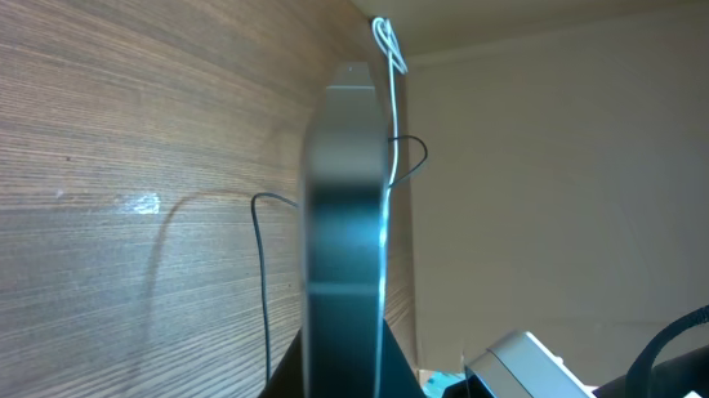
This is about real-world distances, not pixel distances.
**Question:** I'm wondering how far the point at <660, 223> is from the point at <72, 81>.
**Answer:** 98.6 centimeters

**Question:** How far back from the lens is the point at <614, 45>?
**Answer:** 87.2 centimeters

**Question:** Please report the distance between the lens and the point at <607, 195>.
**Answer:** 87.1 centimeters

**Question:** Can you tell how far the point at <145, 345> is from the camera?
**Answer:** 35.2 centimeters

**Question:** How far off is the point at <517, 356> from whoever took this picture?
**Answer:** 13.1 centimeters

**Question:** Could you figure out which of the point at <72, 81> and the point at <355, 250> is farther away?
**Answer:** the point at <72, 81>

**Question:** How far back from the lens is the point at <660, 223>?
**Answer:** 83.5 centimeters

